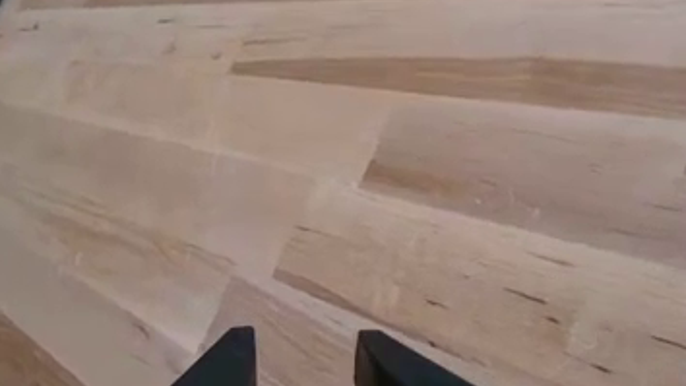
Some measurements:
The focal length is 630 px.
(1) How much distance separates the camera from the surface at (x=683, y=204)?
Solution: The depth of the surface at (x=683, y=204) is 19 centimetres.
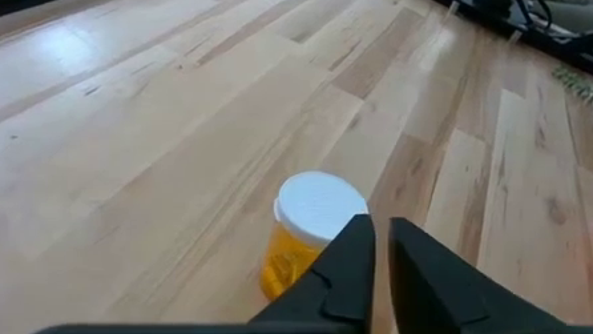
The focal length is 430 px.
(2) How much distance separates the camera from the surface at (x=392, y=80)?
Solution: The depth of the surface at (x=392, y=80) is 45 centimetres.
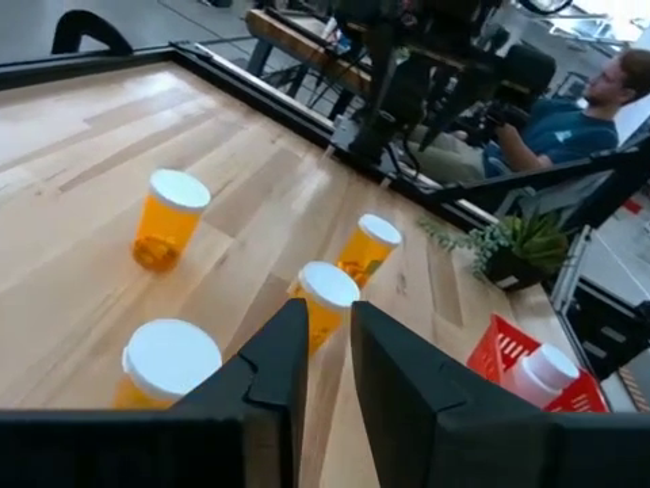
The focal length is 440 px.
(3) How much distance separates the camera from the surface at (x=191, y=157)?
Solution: The depth of the surface at (x=191, y=157) is 50 centimetres.
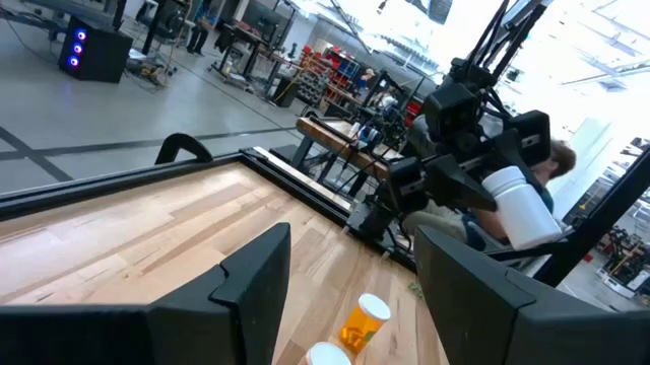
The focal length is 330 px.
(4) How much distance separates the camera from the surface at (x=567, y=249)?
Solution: The depth of the surface at (x=567, y=249) is 64 centimetres.
